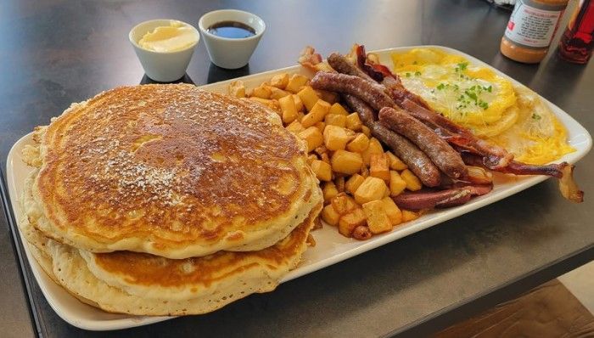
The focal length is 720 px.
Operator: Width of the white ramekin of butter at (164, 47) greater than 40 mm? True or false?
Robot: True
Operator: camera to the white ramekin of butter at (164, 47) distance pls
A rough figure will do.
Robot: About 615 mm
Operator: Can you see whether the golden brown pancake at (164, 274) or the sausage link at (398, 144) is farther from the camera?
Robot: The sausage link
